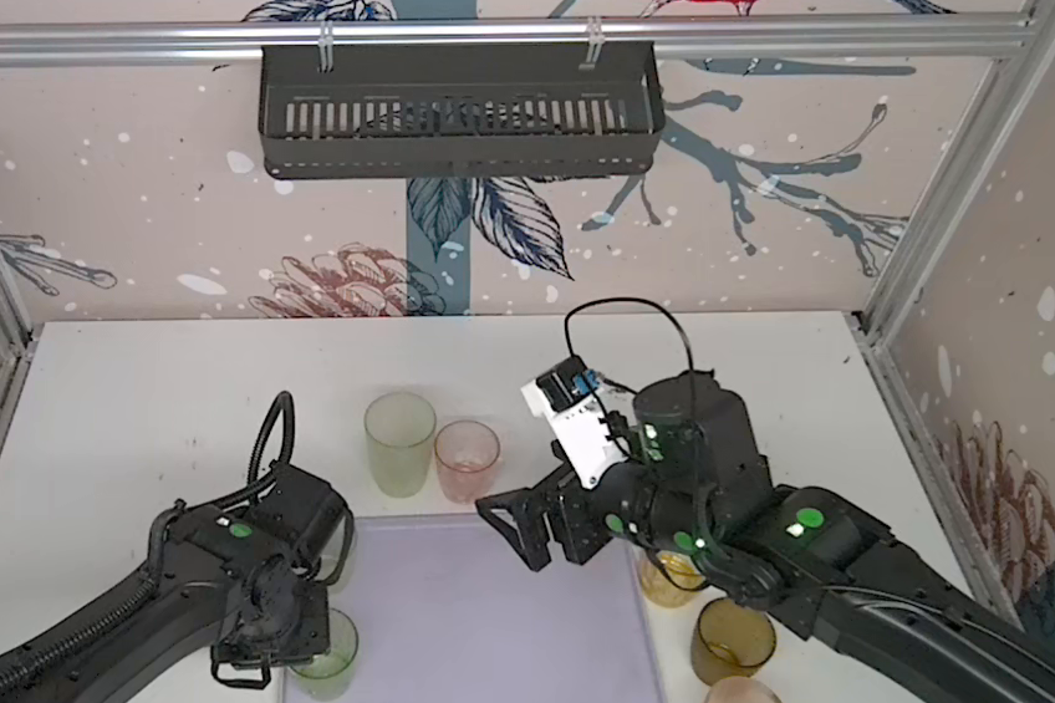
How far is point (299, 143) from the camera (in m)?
0.94
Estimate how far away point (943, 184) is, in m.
1.08
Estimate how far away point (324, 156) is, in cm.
92.6
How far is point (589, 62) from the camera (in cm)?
93.5
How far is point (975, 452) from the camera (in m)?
1.06
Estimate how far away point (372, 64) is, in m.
0.95
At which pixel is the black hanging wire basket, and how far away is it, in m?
(327, 112), 0.952 m
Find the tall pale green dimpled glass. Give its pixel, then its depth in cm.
(398, 427), 98.6 cm
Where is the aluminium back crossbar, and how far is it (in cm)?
(276, 41), 94.5 cm
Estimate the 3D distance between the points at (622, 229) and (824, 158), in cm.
24.6
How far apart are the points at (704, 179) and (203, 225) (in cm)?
62.1
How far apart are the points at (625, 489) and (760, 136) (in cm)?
61.8
